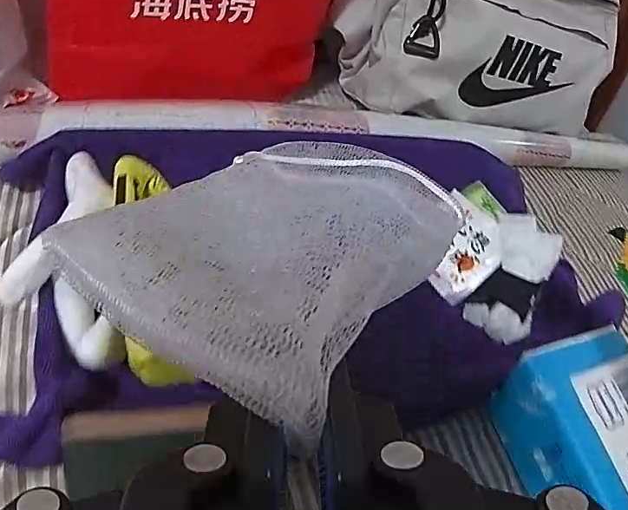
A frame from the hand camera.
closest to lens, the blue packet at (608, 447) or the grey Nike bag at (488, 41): The blue packet
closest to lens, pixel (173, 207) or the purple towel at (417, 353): Pixel (173, 207)
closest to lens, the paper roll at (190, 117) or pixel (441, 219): Pixel (441, 219)
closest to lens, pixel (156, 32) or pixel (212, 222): Pixel (212, 222)
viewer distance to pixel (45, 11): 354 mm
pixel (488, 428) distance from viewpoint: 297 mm
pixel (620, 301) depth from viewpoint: 332 mm
